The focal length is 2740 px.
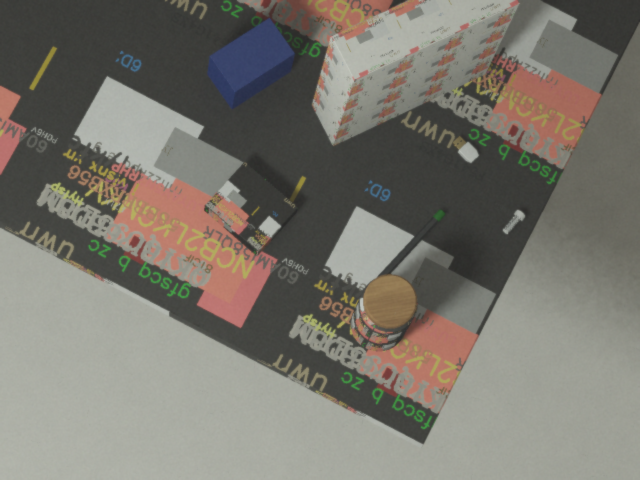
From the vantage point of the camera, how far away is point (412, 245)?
3.172 m

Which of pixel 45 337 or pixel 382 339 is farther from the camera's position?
pixel 45 337

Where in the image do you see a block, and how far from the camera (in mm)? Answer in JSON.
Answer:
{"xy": [250, 63], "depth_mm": 3136}

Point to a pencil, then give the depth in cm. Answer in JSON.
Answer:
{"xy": [413, 243], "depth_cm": 317.2}

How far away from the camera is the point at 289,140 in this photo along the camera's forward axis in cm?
319.8

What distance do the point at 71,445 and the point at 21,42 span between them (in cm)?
84.4

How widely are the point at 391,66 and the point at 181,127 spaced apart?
340 millimetres

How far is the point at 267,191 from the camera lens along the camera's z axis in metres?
3.153

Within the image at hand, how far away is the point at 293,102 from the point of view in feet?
10.525

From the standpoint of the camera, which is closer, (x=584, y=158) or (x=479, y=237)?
(x=479, y=237)

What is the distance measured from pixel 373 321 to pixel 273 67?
33.1cm

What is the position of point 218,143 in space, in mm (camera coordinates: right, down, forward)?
(-118, -112, 3190)

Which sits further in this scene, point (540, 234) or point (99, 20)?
point (540, 234)

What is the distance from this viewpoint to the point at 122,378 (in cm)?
389.1

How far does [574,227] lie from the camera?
13.095 ft

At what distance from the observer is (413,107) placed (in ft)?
10.542

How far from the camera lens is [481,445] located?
390.9 cm

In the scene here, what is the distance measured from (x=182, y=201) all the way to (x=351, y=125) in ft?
0.707

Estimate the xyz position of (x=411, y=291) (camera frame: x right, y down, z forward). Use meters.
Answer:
(0.101, 0.057, 3.022)
